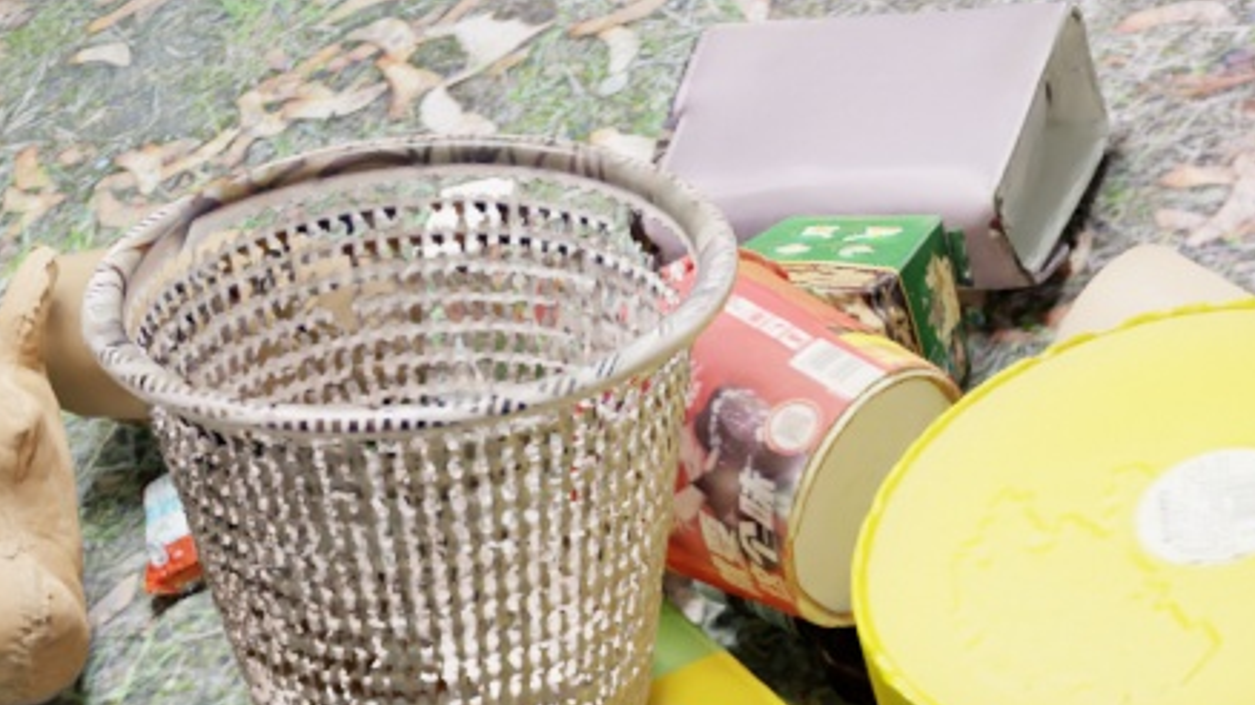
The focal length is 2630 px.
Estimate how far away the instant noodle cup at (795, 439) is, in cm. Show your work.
Edges: (850, 315), (725, 591)
Real size: about 12.0 cm
Size in pixels = sqrt((850 - 725)^2 + (591 - 315)^2) = 303 px
Depth = focal length * real size / size in pixels = 2630 * 12.0 / 303 = 104.2 cm
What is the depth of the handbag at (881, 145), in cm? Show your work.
Edges: (663, 166), (1108, 136)
Real size: about 21.4 cm
Size in pixels = sqrt((1108 - 663)^2 + (166 - 136)^2) = 446 px
Depth = focal length * real size / size in pixels = 2630 * 21.4 / 446 = 126.2 cm
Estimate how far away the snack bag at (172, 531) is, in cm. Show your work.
Edges: (173, 477), (172, 600)
Real size: about 6.3 cm
Size in pixels = sqrt((173 - 172)^2 + (600 - 477)^2) = 123 px
Depth = focal length * real size / size in pixels = 2630 * 6.3 / 123 = 134.7 cm
